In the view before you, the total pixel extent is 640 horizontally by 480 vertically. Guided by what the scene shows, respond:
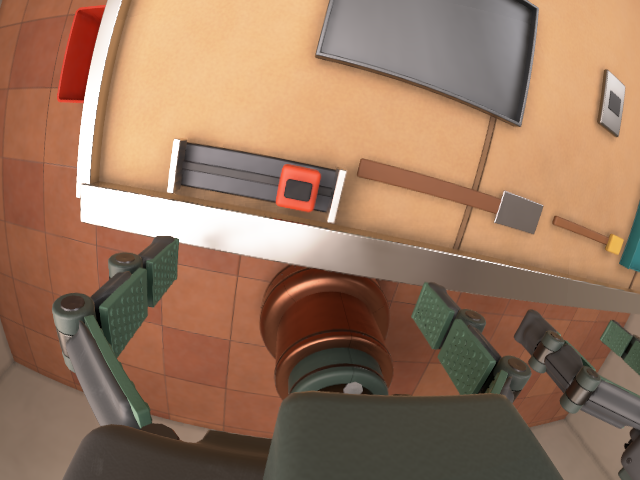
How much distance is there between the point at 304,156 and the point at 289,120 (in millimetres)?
52

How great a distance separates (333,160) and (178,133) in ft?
0.70

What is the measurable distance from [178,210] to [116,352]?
1.060ft

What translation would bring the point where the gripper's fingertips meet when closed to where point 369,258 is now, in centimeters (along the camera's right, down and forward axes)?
(7.7, 0.3, 26.1)

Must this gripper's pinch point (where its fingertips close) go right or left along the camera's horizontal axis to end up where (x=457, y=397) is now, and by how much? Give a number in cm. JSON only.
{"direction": "right", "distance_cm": 2.7}

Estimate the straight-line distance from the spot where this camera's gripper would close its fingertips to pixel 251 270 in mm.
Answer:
1144

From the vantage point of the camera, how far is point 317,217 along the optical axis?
438mm

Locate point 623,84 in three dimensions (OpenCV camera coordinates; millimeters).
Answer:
(614, -315, 375)

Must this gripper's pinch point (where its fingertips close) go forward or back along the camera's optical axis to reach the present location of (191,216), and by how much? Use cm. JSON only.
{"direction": "forward", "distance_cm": 22.2}

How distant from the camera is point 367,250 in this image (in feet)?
1.40

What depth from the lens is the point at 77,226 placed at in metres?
1.15

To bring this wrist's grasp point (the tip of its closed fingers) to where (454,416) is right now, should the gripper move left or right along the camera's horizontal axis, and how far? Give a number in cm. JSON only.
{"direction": "right", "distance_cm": 2.5}

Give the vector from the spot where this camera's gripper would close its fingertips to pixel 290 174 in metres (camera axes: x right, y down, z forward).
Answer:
(-0.025, -0.100, 0.200)

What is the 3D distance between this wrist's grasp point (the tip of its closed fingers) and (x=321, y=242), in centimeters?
24.9

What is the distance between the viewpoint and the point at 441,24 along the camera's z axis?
351 mm

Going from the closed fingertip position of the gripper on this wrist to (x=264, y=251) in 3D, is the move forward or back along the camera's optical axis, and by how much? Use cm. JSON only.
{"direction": "forward", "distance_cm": 24.6}

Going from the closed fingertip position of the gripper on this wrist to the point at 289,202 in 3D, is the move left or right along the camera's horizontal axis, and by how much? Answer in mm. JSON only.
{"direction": "left", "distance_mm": 27}

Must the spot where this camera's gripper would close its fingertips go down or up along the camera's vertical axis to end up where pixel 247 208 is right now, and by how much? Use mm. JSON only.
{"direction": "up", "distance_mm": 65}

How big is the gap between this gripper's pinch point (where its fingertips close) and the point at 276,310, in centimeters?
99.2

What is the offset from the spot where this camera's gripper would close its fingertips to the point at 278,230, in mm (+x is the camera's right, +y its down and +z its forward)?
(-44, -35, 238)
